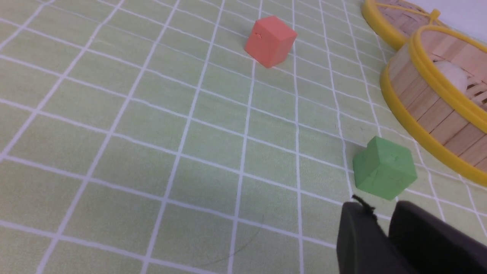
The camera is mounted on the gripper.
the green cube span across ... 2.1 in.
